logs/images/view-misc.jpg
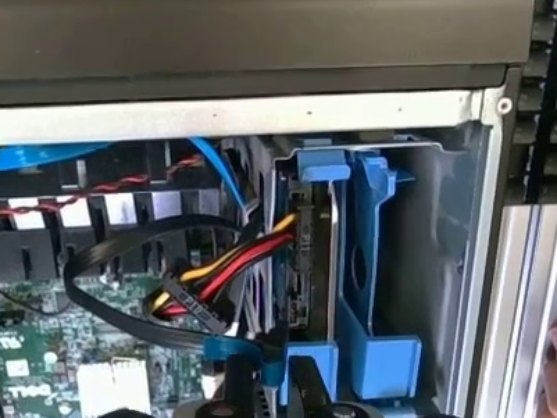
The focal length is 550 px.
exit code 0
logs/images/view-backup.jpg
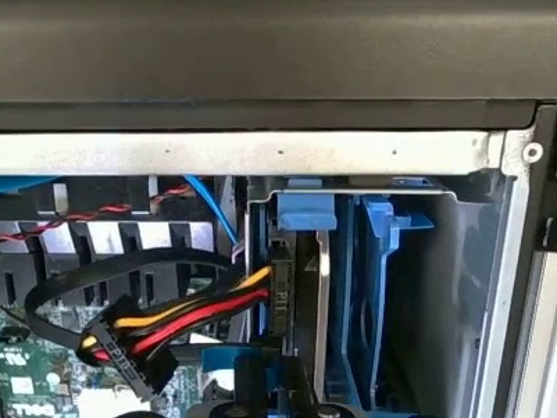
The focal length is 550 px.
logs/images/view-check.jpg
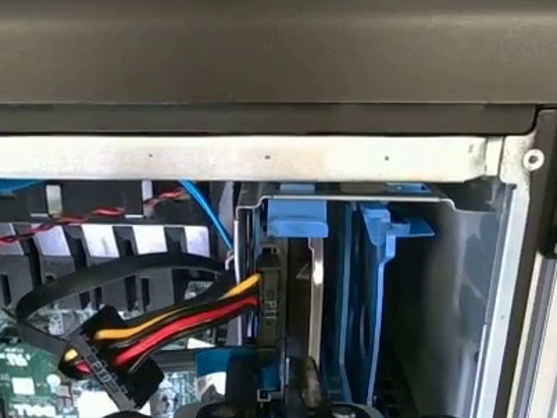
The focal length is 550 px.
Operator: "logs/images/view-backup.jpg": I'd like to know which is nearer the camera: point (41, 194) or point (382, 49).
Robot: point (382, 49)
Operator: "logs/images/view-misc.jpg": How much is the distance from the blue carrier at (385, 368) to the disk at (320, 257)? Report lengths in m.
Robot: approx. 0.054 m
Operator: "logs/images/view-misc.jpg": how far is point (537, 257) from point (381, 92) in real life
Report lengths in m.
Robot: approx. 0.289 m
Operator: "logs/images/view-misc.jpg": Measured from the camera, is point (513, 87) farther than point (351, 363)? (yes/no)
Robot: no
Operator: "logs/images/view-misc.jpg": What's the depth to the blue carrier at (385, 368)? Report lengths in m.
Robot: approx. 0.214 m
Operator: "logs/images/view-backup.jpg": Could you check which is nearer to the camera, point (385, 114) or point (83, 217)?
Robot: point (385, 114)
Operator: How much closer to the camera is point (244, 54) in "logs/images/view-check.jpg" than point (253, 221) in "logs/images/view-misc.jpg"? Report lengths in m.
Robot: 0.092 m
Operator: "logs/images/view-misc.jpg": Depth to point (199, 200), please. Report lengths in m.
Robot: approx. 0.239 m
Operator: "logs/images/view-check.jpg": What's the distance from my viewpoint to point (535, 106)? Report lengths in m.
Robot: approx. 0.128 m
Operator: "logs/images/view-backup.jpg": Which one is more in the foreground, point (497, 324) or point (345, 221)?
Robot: point (497, 324)
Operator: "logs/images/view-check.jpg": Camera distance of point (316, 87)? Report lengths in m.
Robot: approx. 0.125 m
